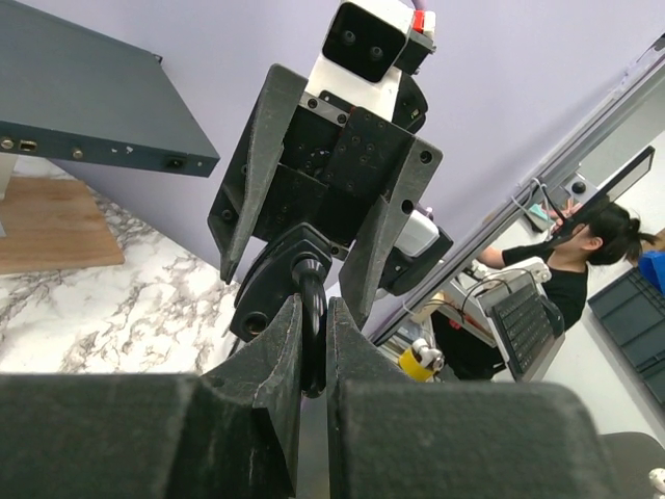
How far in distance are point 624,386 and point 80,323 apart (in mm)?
2553

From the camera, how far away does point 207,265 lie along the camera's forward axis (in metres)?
0.92

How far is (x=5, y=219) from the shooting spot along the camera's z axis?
0.67m

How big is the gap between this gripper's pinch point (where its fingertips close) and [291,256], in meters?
0.03

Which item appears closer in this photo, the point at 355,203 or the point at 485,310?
the point at 355,203

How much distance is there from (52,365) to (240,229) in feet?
1.82

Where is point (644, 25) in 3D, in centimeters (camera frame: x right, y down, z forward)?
(49.5, -36.6, 64.6)

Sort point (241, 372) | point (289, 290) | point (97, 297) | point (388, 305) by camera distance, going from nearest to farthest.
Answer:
1. point (241, 372)
2. point (289, 290)
3. point (97, 297)
4. point (388, 305)

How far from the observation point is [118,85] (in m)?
0.59

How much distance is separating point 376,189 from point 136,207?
0.81 meters

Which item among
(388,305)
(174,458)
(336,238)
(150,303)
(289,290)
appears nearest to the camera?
(174,458)

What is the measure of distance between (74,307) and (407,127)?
61.6 cm

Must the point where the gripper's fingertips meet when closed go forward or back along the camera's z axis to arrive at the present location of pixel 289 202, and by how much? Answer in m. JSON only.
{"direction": "forward", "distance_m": 0.106}

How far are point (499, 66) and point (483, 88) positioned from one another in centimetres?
4.3

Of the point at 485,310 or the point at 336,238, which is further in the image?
the point at 485,310

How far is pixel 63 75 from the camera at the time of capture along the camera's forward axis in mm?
527

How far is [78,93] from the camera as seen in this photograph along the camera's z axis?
20.49 inches

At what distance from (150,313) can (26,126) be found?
394 mm

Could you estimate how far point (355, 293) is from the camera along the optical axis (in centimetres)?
21.1

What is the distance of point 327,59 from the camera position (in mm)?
250

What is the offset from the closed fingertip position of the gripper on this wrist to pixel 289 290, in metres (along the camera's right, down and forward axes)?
(-0.013, -0.004, 0.023)

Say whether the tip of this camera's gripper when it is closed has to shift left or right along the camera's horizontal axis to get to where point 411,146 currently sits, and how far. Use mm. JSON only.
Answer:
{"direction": "right", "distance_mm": 51}

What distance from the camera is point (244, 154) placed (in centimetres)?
23.9

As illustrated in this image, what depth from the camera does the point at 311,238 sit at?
0.18 metres

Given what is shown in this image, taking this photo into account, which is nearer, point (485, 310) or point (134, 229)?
point (485, 310)

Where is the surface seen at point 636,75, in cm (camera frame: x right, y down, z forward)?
(48.3, -28.7, 64.6)

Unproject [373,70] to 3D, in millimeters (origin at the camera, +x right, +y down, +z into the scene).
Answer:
(23, -113, 248)
